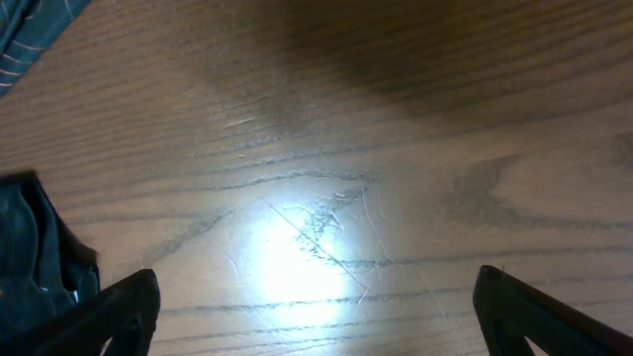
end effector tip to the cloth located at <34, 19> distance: 7.8 in
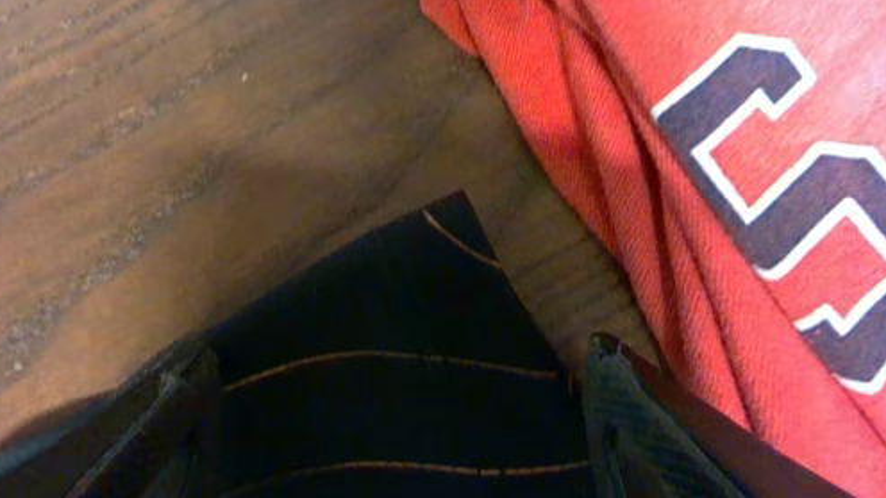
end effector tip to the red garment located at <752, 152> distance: 2.6 in
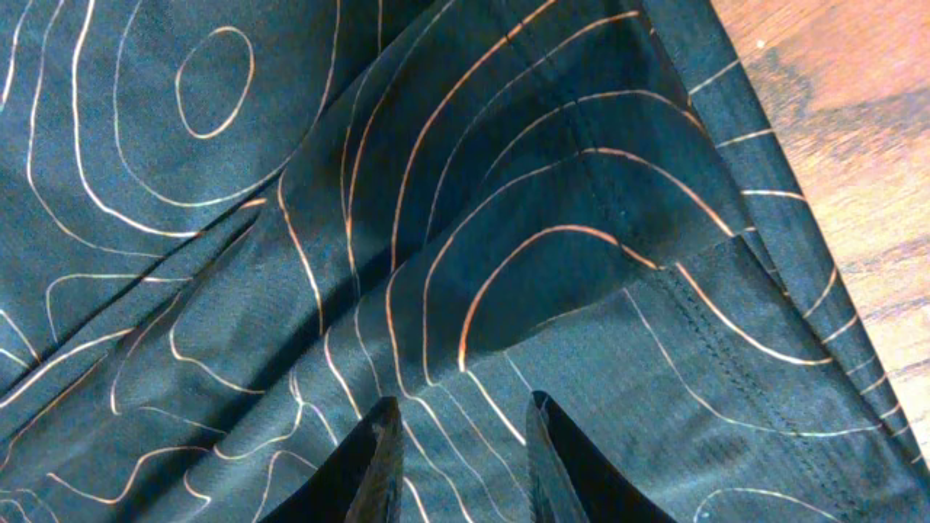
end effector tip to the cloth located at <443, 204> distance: 1.9 in
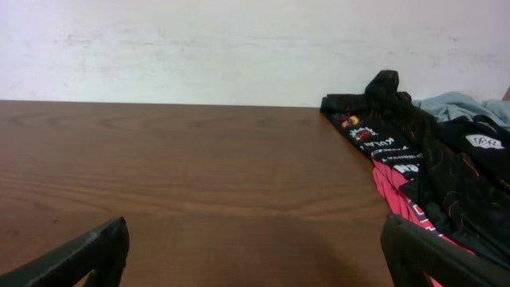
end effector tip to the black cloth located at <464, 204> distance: 11.9 in
